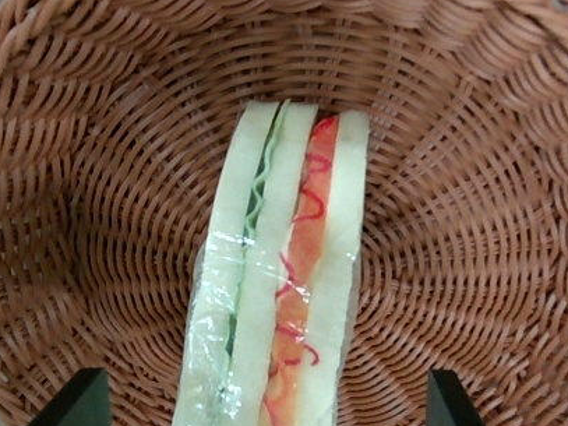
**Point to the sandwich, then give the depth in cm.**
(272, 323), 16.7 centimeters

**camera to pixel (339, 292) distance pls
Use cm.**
17.1

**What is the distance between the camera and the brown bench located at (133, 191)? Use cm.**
Not in view

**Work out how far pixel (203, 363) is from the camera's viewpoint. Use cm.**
16.7

